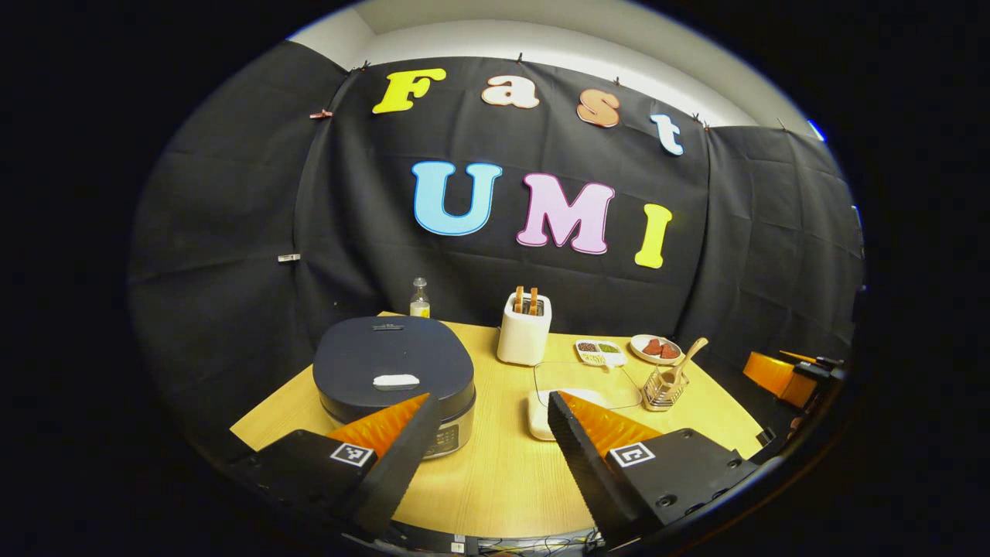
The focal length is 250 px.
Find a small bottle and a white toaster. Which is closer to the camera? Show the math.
Small bottle: at (418, 299), depth ≈ 73.7 cm
White toaster: at (525, 333), depth ≈ 60.0 cm
Comparison: 60.0 < 73.7
Closer: white toaster
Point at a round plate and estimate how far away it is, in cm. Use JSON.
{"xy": [657, 349], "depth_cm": 67.4}
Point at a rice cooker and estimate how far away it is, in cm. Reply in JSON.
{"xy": [394, 371], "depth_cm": 27.6}
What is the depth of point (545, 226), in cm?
84.7
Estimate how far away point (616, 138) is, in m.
0.719
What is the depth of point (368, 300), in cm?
87.9
